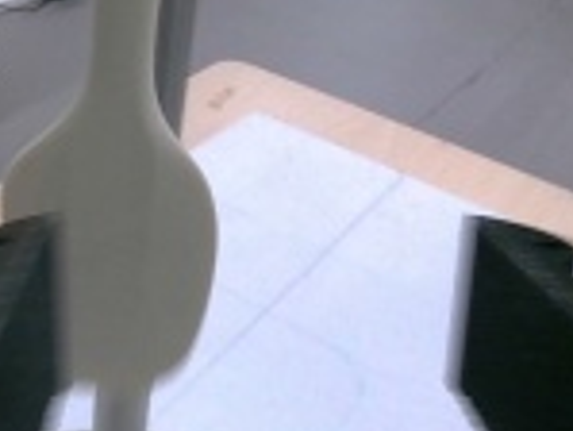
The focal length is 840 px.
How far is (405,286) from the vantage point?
1.709 feet

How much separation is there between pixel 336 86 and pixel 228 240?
185.7 cm

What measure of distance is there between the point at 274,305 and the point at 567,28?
275.1cm

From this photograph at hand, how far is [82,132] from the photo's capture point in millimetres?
200

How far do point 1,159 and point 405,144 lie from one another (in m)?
1.243

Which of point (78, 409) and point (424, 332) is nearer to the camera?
point (78, 409)

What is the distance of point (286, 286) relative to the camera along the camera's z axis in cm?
50.0

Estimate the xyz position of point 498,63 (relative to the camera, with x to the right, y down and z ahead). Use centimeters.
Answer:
(62.8, -45.7, 263.8)

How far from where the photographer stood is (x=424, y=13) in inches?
113.98

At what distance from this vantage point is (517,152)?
219.3cm

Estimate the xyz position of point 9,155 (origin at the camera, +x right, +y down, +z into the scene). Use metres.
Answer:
(-0.595, -0.128, 1.741)

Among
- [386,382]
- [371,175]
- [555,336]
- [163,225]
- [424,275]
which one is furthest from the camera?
[371,175]

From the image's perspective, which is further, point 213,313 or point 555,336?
point 213,313

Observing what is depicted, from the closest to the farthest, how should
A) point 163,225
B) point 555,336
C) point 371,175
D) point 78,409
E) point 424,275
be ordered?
point 555,336 < point 163,225 < point 78,409 < point 424,275 < point 371,175

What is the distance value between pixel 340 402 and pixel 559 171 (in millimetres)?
1830

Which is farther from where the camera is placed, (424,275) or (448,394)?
(424,275)

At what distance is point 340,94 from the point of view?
2300 millimetres

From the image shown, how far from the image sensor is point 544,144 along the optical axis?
2.242 meters

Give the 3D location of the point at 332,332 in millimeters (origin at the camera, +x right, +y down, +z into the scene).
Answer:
(25, 66, 474)

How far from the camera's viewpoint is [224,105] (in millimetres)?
694

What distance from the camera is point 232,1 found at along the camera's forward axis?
273.5 centimetres

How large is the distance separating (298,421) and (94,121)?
0.255m

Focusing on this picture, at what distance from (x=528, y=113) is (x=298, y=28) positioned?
2.411 feet
